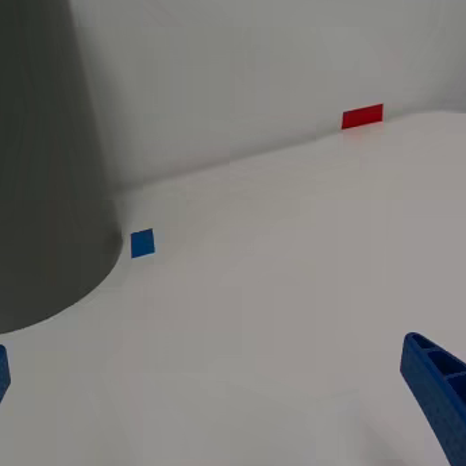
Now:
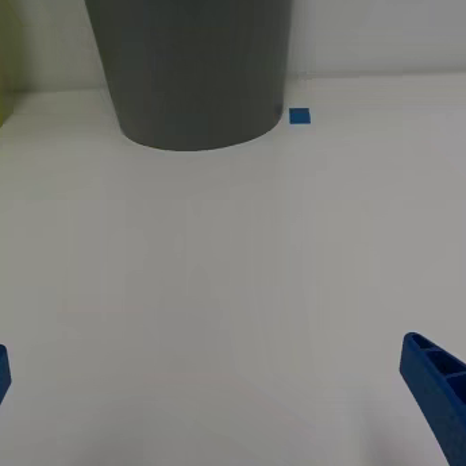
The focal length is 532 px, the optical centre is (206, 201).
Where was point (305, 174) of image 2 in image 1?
[150, 339]
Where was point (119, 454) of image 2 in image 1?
out of view
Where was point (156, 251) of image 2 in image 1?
out of view
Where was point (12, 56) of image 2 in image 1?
out of view
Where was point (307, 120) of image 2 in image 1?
[151, 248]
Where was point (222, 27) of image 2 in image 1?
[1, 191]
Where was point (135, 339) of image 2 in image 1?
out of view
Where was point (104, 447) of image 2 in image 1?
out of view
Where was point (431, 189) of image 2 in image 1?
[297, 328]
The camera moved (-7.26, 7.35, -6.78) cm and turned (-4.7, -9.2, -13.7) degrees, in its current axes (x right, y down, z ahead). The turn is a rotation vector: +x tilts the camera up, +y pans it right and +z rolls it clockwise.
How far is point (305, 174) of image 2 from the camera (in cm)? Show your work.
In image 1: (150, 339)
Lens distortion: small
With the camera's turn undone = (150, 339) rotated by (4.7, 9.2, 13.7) degrees = (210, 286)
Disparity in y = 286 - 174 = 112 px
Pixels from centre = 286 - 201 = 85 px
Depth = (focal length · move down - pixels from centre · move ahead) / disparity = (532 · 7.35 - 85 · (-6.78)) / 112 = (3910.2 - (-576.3)) / 112 = 4486.5 / 112 = 40.1 cm
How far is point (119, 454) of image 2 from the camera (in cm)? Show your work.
In image 1: out of view, so can't triangulate
Depth ≈ 21.4 cm
